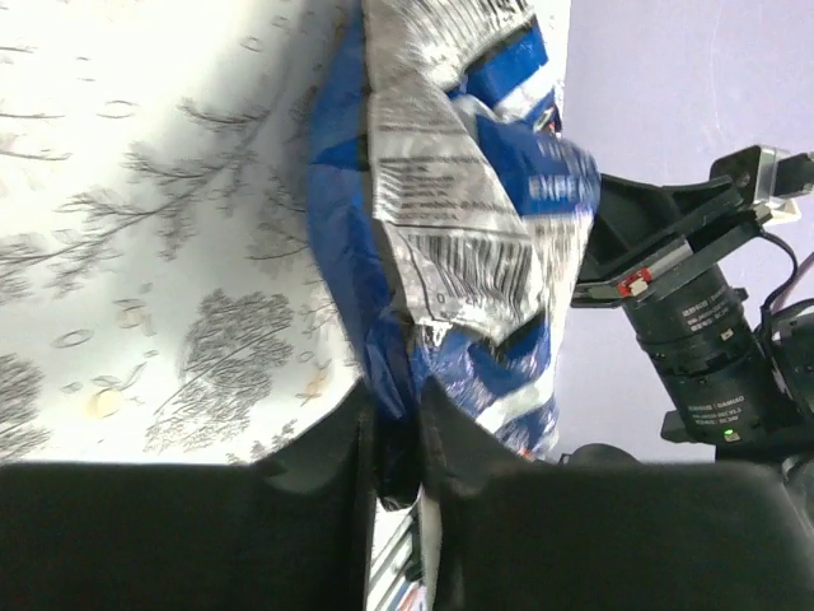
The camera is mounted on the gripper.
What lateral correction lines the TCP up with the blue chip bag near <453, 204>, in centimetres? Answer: My estimate is 1.7 cm right.
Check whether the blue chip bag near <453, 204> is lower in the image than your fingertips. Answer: No.
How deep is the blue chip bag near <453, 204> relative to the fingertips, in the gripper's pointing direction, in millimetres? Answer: 37 mm along the approach axis.
